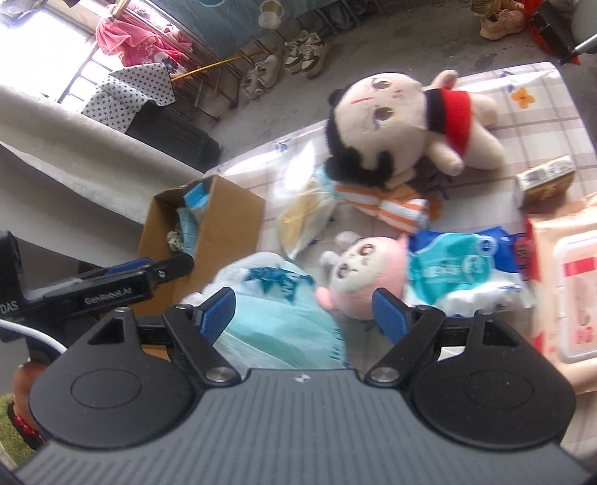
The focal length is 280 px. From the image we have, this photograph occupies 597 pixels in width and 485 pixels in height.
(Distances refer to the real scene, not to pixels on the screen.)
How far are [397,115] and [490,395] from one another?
0.304 meters

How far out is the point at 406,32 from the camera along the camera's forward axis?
101.4cm

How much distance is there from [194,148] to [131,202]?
1.955ft

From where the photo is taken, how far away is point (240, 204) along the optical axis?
0.501 metres

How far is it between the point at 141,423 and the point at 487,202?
370 millimetres

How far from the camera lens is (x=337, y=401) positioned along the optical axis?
50 millimetres

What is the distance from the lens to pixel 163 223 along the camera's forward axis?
0.637 meters

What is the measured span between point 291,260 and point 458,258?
256 millimetres

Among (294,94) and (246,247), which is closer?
(246,247)

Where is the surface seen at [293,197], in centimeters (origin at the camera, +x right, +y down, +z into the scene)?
(-1.8, -5.9, 48.9)

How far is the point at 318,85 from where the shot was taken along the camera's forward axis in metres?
1.255

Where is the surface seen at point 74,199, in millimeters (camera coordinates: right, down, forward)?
(-918, -126, 844)

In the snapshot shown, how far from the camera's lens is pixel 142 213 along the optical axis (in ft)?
3.227

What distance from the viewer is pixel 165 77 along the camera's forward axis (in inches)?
48.26

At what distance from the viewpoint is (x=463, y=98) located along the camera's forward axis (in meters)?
0.278

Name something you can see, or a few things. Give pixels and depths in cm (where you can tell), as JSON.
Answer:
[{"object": "checked tablecloth", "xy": [522, 123], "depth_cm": 27.5}, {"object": "small carton", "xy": [544, 178]}, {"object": "bag", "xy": [276, 320], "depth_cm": 27.6}, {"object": "black-haired plush doll", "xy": [391, 123], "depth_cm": 29.1}, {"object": "yellow packet", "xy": [305, 213], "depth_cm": 40.6}, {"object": "wipes pack", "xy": [563, 295]}]

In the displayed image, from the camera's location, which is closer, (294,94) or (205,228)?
(205,228)

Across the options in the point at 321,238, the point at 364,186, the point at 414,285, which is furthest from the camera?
the point at 321,238
